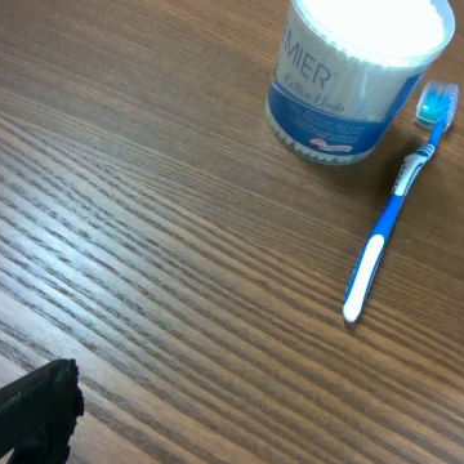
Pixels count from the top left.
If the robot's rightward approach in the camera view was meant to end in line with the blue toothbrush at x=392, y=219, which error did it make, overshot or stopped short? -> Stopped short.
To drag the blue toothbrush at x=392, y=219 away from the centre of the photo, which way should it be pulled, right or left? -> Right.
